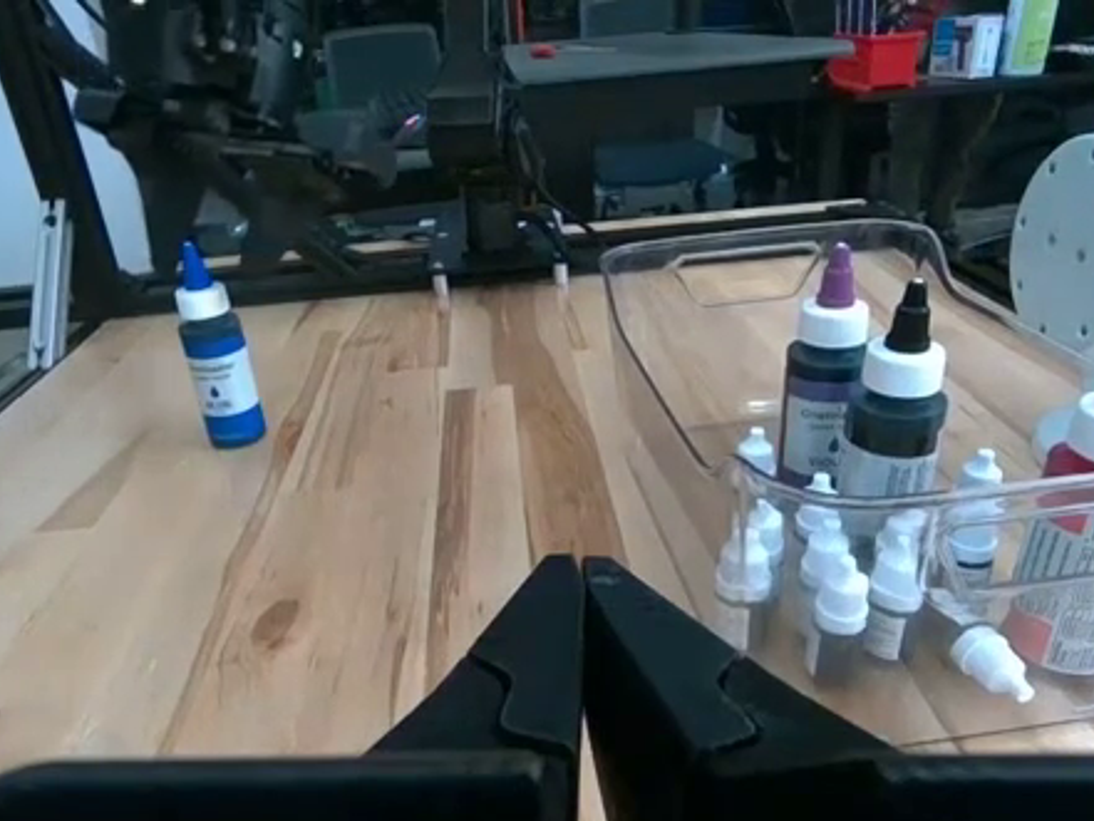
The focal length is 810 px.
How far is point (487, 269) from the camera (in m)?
0.72
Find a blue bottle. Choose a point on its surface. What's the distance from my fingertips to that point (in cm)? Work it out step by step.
Where the fingertips would meet: pixel (589, 587), depth ≈ 10.9 cm
Blue bottle: pixel (212, 331), depth ≈ 45.3 cm
Forward = object depth - fingertip depth = 45.3 - 10.9 = 34.4 cm
Right of the fingertips ≈ -17.9 cm
Down from the fingertips ≈ -8.6 cm
Distance = √(forward² + right² + down²) = √(34.4² + (-17.9)² + (-8.6)²) = 39.7 cm
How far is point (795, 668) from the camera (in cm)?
29.4
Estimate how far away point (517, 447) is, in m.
0.46
